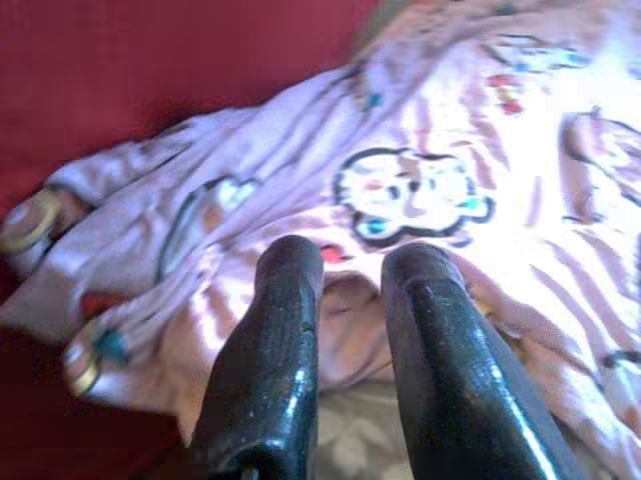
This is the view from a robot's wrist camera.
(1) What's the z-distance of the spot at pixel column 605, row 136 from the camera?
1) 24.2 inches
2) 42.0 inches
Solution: 1
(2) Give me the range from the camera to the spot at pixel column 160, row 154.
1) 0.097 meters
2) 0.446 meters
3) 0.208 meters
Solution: 2
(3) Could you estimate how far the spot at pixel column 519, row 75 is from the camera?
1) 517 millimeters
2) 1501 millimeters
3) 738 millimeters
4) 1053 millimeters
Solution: 3
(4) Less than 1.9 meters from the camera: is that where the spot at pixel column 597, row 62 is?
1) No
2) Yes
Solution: 2
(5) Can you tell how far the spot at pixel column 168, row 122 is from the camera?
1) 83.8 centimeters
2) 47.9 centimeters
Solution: 2
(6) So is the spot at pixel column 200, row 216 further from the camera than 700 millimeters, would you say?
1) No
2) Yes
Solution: 1
